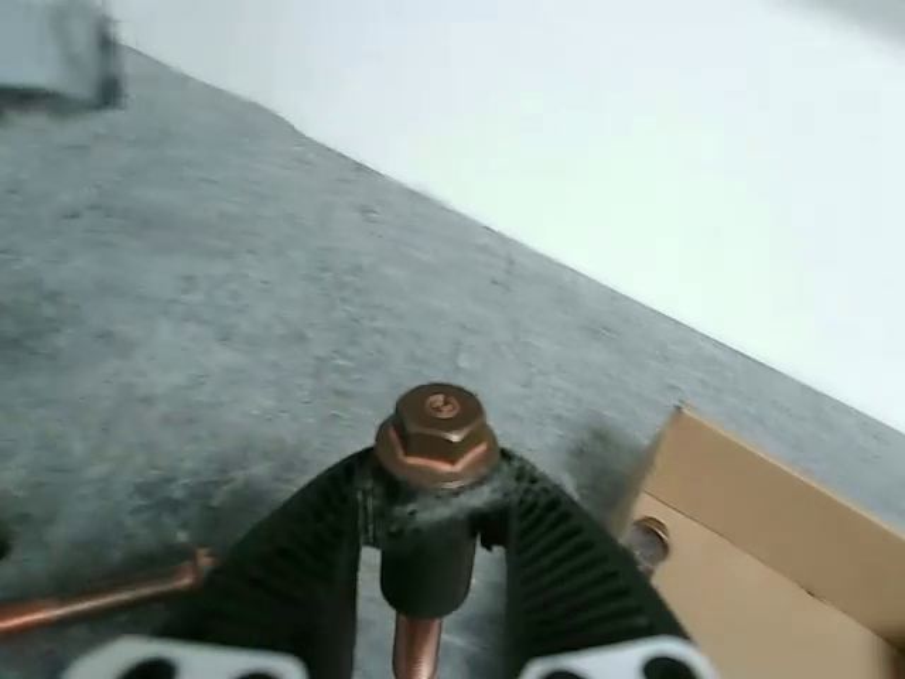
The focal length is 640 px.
[request] What distance is the copper-coloured hex-head bolt near 439,442 from the camera at? (in inches) Roughly is fine. Don't use digits.
[reply] four inches
